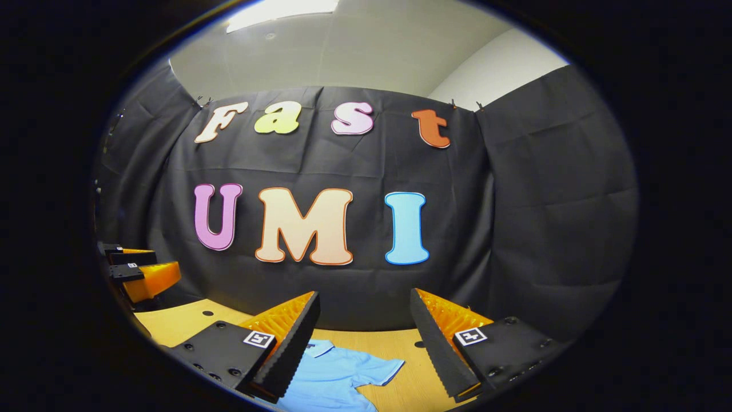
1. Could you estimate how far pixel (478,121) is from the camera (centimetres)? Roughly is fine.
92 centimetres.
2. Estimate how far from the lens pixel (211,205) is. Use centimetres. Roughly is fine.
52 centimetres.
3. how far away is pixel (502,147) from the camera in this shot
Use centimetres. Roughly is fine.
73 centimetres.
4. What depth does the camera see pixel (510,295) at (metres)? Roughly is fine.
0.54 metres.
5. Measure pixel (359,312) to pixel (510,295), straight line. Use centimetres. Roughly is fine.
66 centimetres.
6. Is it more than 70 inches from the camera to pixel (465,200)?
No.
